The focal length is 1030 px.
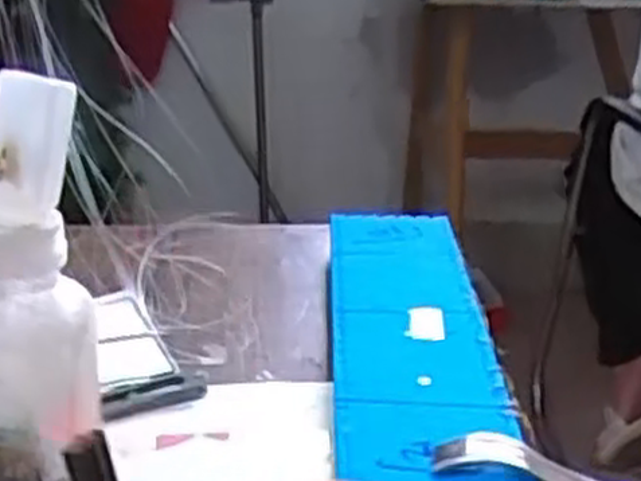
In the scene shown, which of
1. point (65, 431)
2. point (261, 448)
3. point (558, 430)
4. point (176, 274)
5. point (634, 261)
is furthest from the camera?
point (558, 430)

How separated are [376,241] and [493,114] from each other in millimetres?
1383

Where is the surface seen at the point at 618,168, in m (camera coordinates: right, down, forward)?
(0.404, -0.097, 1.420)

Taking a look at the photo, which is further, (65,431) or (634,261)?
(634,261)

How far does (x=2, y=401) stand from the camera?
1.338ft

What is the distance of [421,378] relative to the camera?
0.49 meters

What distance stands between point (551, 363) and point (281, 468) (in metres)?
1.45

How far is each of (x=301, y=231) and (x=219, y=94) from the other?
1.19 meters

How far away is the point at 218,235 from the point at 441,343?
0.22m

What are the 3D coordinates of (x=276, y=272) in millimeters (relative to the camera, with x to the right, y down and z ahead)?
(-29, 21, 673)

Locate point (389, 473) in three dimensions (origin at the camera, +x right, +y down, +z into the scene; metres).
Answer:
(0.028, 0.095, 0.424)

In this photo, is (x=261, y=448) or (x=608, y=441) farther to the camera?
(x=608, y=441)

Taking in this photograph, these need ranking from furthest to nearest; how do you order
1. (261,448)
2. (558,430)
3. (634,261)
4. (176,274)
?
(558,430) > (634,261) > (176,274) > (261,448)

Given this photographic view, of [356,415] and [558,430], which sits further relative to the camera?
[558,430]

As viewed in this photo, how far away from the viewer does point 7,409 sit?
409 millimetres

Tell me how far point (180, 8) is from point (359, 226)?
1.18m

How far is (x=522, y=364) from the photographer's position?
2092 mm

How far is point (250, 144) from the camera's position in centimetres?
199.1

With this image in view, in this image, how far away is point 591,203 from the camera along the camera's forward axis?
5.127 feet

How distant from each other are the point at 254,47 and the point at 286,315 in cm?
126.7

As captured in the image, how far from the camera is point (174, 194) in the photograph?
1870 mm

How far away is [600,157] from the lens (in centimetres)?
152.6

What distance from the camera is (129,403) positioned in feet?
1.66
